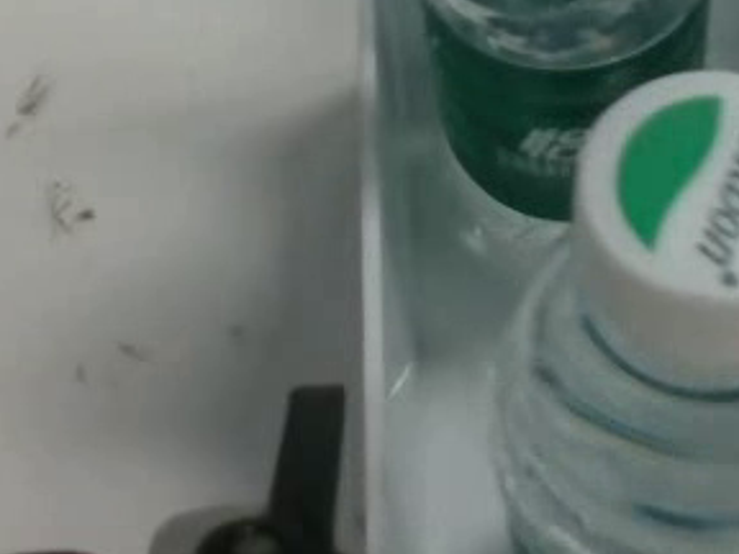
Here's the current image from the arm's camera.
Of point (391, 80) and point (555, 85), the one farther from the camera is point (391, 80).
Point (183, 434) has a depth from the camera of 14.9 in.
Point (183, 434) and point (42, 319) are 2.0 in apart.
